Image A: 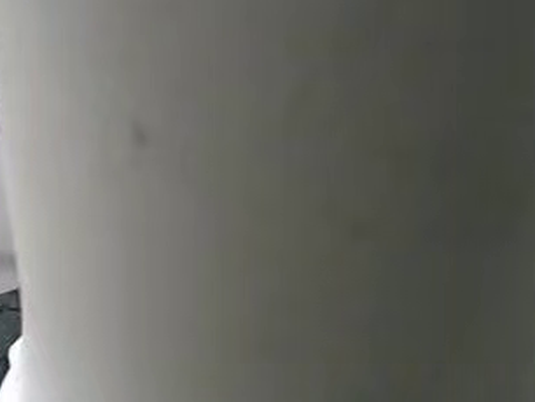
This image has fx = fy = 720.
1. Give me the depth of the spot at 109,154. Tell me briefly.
The camera is 4.8 cm from the spot at 109,154.
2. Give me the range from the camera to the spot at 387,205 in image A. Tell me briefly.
I'd estimate 4.6 cm.
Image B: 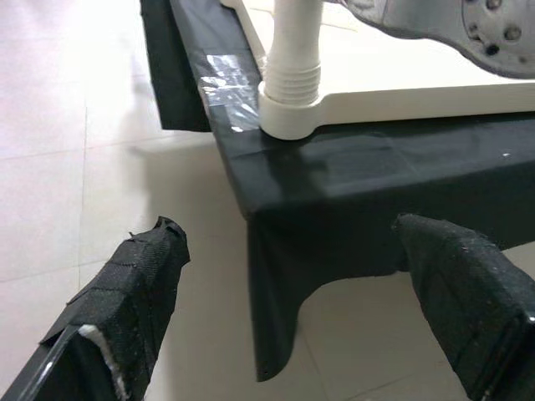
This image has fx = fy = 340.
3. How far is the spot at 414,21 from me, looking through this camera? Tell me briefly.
I'd estimate 14.5 cm.
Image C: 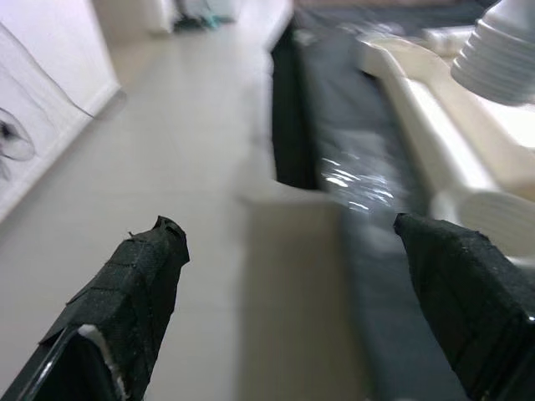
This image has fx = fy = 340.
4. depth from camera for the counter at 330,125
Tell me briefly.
That's 35.4 cm.
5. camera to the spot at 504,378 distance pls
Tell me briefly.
Estimated at 6.2 cm.
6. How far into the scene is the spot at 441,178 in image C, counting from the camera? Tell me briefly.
Roughly 25.2 cm.
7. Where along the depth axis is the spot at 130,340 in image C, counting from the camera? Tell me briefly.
I'd estimate 6.7 cm.
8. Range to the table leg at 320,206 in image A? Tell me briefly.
Roughly 4.6 cm from the viewpoint.
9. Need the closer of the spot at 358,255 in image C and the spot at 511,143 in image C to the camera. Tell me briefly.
The spot at 358,255 in image C is in front.
